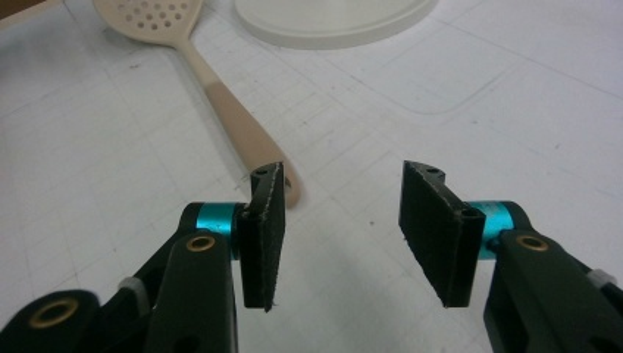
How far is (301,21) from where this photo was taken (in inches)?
11.10

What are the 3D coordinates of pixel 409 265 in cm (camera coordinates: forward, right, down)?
(15.8, 4.9, 4.4)

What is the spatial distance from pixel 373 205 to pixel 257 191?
0.11 meters

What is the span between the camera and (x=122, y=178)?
8.66 inches

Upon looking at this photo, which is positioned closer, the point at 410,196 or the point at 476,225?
the point at 476,225

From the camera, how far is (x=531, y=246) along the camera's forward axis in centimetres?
6.7

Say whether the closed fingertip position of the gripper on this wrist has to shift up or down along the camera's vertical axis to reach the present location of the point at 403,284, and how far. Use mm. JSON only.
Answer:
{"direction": "down", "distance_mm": 46}

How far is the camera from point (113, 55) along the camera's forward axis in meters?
0.32

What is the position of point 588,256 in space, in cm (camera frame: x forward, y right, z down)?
(14.8, 13.0, 3.8)

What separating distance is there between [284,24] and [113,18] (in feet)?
0.54

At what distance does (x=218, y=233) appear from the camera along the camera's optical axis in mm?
72

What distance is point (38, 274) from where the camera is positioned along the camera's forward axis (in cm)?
18.6

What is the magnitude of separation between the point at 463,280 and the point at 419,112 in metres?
0.16

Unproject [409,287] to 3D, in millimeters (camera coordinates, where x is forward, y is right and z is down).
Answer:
(152, 47, 53)

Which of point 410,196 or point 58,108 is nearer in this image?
point 410,196

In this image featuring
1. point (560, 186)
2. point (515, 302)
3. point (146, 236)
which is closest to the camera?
point (515, 302)

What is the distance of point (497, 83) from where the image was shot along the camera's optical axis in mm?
220

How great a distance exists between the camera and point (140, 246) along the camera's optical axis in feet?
0.61

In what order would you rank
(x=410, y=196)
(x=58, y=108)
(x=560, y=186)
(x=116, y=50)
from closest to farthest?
(x=410, y=196)
(x=560, y=186)
(x=58, y=108)
(x=116, y=50)

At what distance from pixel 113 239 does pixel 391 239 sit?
16.4 centimetres

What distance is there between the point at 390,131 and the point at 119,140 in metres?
0.20

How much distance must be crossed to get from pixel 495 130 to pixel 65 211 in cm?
28.3

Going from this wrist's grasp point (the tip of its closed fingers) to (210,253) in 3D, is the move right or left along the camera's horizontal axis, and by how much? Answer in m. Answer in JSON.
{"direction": "left", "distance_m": 0.029}

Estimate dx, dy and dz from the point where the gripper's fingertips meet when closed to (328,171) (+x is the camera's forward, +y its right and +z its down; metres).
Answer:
(0.086, 0.002, -0.010)

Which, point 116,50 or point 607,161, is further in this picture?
point 116,50

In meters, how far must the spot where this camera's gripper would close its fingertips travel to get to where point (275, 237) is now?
0.03

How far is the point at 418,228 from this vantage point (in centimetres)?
9.5
